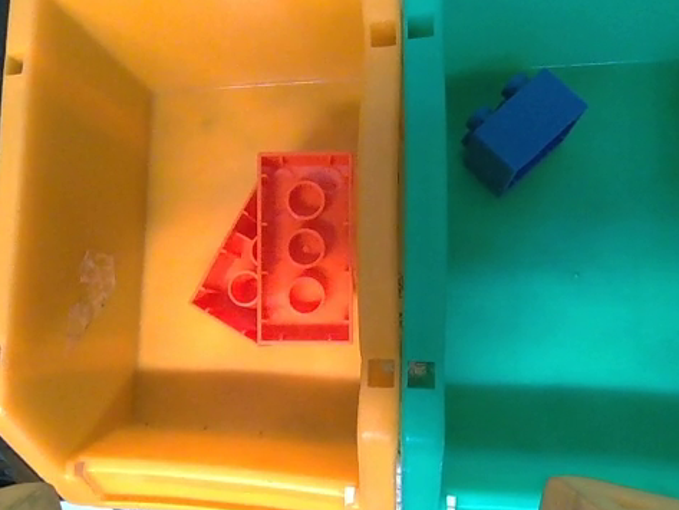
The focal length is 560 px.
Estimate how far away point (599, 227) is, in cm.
20.1
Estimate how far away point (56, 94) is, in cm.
18.0
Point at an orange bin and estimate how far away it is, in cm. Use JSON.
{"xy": [164, 66], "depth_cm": 21.8}
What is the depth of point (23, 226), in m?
0.168
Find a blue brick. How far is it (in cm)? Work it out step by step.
Position in the image: (508, 138)
Endpoints: (472, 172), (561, 83)
Size in pixels = sqrt((561 - 472)^2 + (172 - 83)^2) = 126 px
Real size ≈ 4.0 cm
Distance from the camera = focal length * real size / size in pixels = 560 * 4.0 / 126 = 17.8 cm
